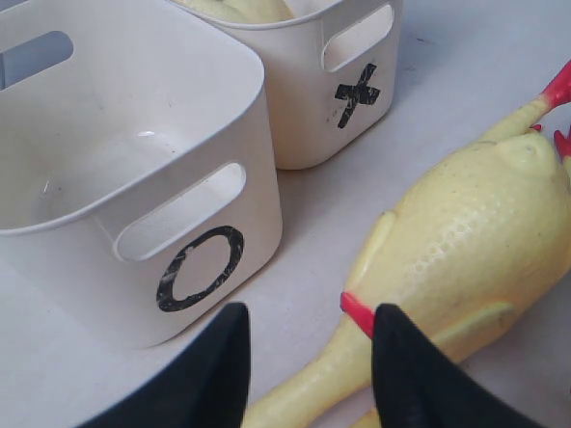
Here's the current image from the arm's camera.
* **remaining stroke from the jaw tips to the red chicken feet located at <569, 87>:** 0.21 m
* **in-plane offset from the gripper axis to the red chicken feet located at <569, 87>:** right 0.16 m; up 0.04 m
